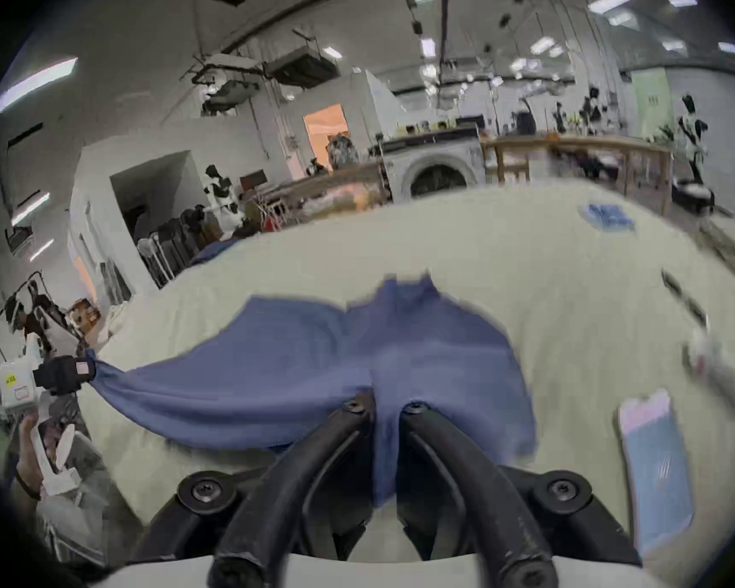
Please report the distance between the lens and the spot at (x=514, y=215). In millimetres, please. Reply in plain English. Close to 547 millimetres.
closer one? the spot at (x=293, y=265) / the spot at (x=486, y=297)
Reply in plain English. The spot at (x=486, y=297).
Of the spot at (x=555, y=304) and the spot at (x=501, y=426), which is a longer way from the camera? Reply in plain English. The spot at (x=555, y=304) is the farther one.
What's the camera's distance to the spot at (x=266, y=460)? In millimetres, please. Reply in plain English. Depth: 216 millimetres.
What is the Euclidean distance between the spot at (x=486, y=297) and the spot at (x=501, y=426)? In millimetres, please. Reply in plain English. 240 millimetres or so.
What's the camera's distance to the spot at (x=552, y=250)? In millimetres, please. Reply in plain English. The depth is 368 millimetres.
